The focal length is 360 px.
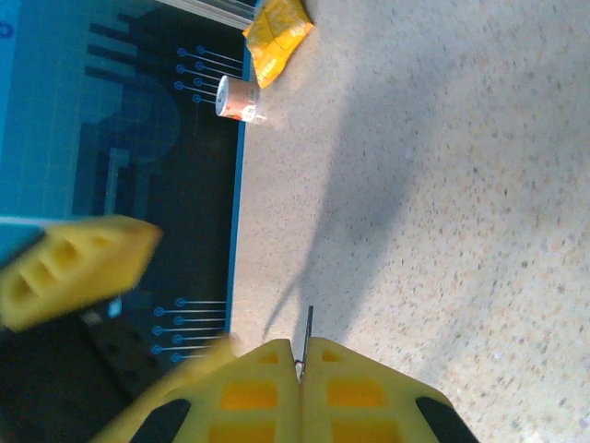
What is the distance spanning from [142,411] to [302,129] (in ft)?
1.402

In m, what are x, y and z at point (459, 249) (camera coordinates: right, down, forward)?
(0.120, 0.018, 0.264)

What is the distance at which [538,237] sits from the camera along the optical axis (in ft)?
0.706

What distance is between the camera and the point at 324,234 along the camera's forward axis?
43.2cm

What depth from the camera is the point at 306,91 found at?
0.508m

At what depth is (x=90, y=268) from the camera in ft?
0.444

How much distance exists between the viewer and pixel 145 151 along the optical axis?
71.8 centimetres

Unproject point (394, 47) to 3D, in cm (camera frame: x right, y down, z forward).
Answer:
(9.5, -17.3, 34.9)

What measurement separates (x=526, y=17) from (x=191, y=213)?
649mm

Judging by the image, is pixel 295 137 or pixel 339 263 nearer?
pixel 339 263

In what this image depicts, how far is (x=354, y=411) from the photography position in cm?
6.0

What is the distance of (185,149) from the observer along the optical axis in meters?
0.756

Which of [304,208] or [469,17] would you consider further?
[304,208]

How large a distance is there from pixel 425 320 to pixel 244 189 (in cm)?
49.0

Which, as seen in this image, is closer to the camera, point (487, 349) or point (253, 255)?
point (487, 349)

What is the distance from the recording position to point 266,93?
646mm

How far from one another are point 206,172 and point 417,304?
1.933 feet
